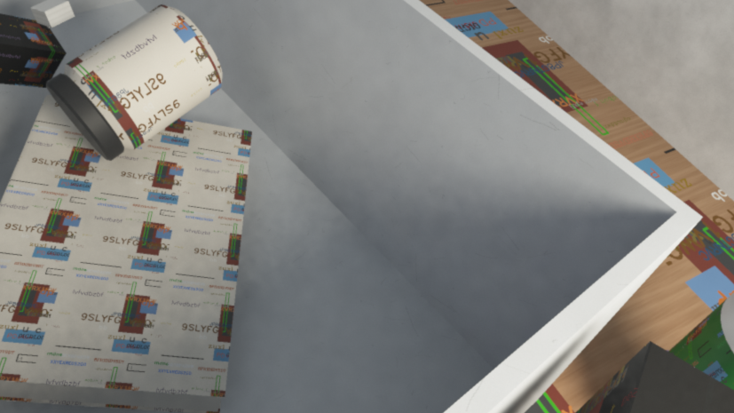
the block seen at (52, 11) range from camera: 0.53 metres.
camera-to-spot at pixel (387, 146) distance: 0.49 metres.
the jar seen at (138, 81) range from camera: 0.46 metres.
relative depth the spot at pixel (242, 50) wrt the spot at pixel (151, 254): 0.13 metres.
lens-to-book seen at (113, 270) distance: 0.45 metres.
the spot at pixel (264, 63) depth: 0.57 metres.
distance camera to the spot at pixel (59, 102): 0.48 metres.
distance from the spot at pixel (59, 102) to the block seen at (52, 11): 0.10 metres.
